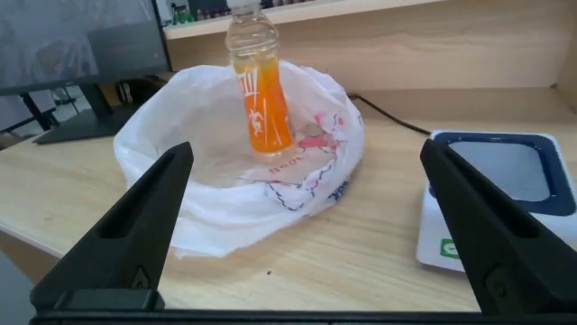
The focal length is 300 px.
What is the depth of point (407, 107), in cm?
50.0
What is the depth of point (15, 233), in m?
0.398
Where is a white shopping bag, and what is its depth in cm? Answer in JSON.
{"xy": [207, 212], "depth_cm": 30.2}
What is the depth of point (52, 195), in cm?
46.5
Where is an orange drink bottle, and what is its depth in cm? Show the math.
Position in the image: (261, 99)
Endpoints: (238, 79), (279, 73)
Size in the image = √((279 - 238)² + (79 - 73)²) = 41 px
Physical size ≈ 5.3 cm
Depth = focal length · physical size / size in the image = 300 · 5.3 / 41 = 38.8 cm
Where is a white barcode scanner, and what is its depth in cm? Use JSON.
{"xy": [514, 170], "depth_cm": 23.2}
